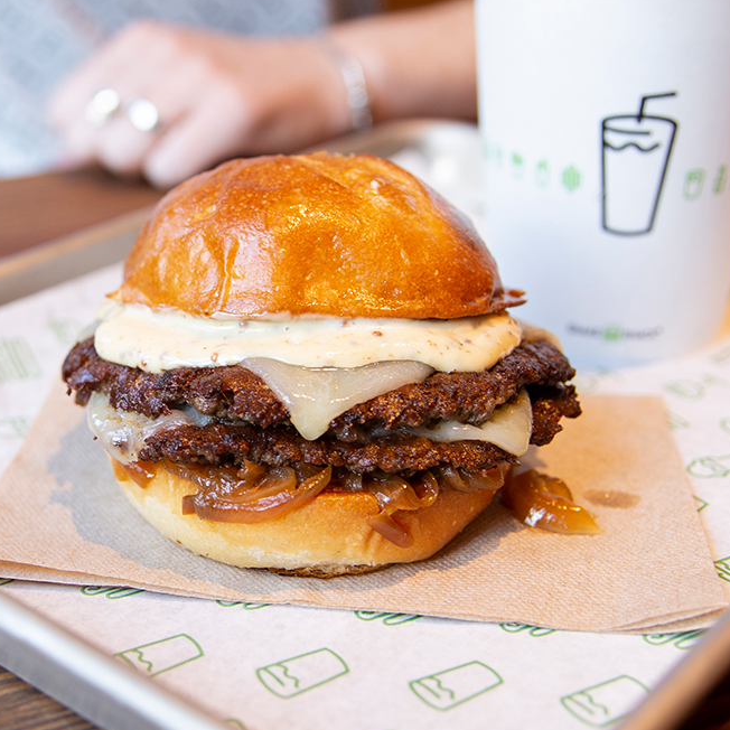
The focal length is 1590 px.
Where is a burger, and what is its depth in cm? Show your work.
Location: (314, 368)
Opposite edges: (76, 346), (573, 395)
Span in pixels = √((573 − 76)² + (395 − 346)²) = 499 px
Physical span ≈ 11.0 cm
Distance from the camera = focal length × physical span ÷ span in pixels = 1590 × 11.0 ÷ 499 = 35.1 cm
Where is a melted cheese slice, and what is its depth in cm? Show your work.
Location: (140, 429)
Opposite edges: (90, 426), (530, 429)
Span in pixels = √((530 − 90)² + (429 − 426)²) = 440 px
Physical span ≈ 9.8 cm
Distance from the camera = focal length × physical span ÷ span in pixels = 1590 × 9.8 ÷ 440 = 35.4 cm
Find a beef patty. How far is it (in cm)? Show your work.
Location: (353, 431)
Opposite edges: (71, 391), (577, 413)
Span in pixels = √((577 − 71)² + (413 − 391)²) = 506 px
Physical span ≈ 11.0 cm
Distance from the camera = focal length × physical span ÷ span in pixels = 1590 × 11.0 ÷ 506 = 34.6 cm
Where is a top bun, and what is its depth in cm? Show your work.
Location: (311, 245)
Opposite edges: (140, 239), (489, 255)
Span in pixels = √((489 − 140)² + (255 − 239)²) = 349 px
Physical span ≈ 7.8 cm
Distance from the camera = focal length × physical span ÷ span in pixels = 1590 × 7.8 ÷ 349 = 35.5 cm
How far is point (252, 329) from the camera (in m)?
0.351
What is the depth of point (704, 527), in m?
0.359
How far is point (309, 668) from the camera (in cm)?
31.9
